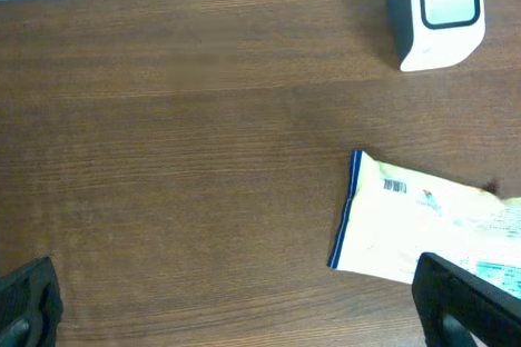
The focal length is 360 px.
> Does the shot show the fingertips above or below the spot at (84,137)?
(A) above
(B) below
B
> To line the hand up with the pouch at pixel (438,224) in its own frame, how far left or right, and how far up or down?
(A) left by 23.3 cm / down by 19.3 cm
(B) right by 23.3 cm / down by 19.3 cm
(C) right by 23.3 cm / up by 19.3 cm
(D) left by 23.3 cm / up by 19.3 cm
B
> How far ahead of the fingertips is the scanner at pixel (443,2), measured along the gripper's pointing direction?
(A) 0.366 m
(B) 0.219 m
A
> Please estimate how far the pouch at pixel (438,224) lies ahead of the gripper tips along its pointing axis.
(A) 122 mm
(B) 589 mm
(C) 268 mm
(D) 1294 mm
C
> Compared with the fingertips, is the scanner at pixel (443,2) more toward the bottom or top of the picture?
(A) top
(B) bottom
A
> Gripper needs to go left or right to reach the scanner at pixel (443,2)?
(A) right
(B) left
A
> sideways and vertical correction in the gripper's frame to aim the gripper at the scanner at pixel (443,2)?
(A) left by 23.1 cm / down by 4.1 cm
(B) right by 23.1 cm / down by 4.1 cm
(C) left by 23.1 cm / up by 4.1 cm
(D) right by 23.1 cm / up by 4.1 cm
D
